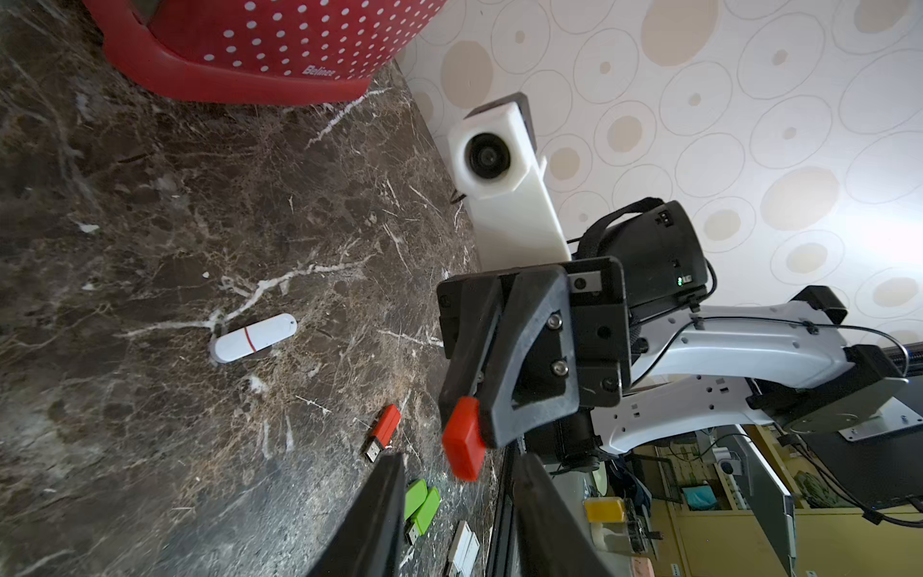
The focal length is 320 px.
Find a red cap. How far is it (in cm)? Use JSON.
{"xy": [463, 443], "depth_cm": 9.5}
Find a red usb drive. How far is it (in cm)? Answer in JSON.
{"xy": [380, 437], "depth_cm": 29.3}
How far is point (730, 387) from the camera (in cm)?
39.8
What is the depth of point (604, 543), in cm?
75.2
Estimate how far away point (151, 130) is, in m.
0.213
